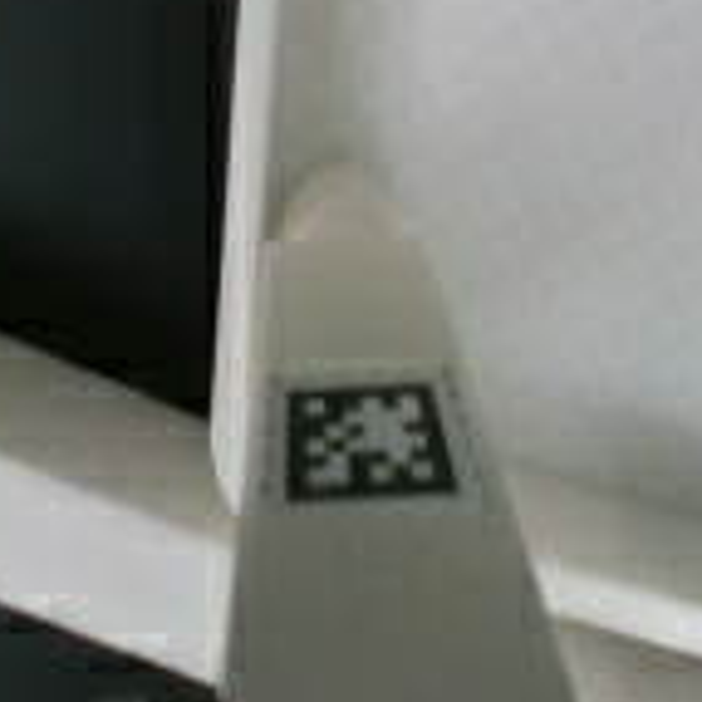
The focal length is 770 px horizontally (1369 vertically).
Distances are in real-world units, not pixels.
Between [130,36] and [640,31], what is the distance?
11.1 centimetres

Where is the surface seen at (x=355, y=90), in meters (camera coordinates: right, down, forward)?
(0.001, -0.033, 0.172)

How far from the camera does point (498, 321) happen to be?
7.27 inches

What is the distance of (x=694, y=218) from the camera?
18.0 centimetres

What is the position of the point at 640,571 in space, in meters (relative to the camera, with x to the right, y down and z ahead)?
(0.064, 0.028, 0.175)

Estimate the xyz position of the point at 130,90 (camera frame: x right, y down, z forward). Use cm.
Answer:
(-4.9, -3.3, 17.2)

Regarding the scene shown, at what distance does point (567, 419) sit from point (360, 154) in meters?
0.063

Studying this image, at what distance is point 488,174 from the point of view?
17.7 centimetres

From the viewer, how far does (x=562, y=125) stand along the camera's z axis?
0.175m

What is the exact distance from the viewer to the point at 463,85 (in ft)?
0.565

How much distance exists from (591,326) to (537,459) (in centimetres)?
2.2

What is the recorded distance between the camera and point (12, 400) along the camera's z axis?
17.1 centimetres

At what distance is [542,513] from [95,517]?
10.0cm

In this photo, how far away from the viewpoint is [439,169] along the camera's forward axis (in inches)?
6.94

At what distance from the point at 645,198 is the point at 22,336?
147 millimetres

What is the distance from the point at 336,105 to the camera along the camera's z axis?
17.2cm

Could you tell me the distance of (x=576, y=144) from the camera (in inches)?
6.92

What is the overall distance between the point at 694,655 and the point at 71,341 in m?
0.150
